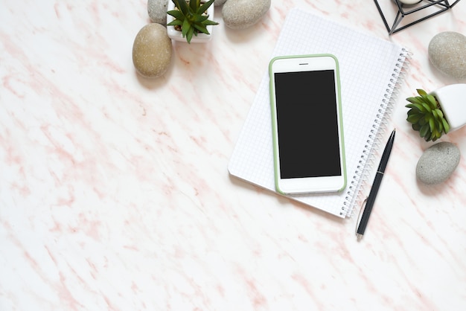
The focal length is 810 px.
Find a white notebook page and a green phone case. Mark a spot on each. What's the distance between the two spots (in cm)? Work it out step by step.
White notebook page: pixel (356, 104), depth ≈ 95.4 cm
Green phone case: pixel (275, 116), depth ≈ 94.4 cm
Offset across the image ≈ 9.8 cm
Depth offset = 95.4 - 94.4 = 1.0 cm
Straight-line distance = √(offset across the image² + depth offset²) = √(9.8² + 1.0²) = 9.9 cm
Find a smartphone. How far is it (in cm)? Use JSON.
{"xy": [307, 124], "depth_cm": 94.1}
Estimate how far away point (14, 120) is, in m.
0.961
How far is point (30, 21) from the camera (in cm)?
96.6
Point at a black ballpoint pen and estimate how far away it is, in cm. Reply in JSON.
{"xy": [375, 187], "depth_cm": 94.3}
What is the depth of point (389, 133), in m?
0.957
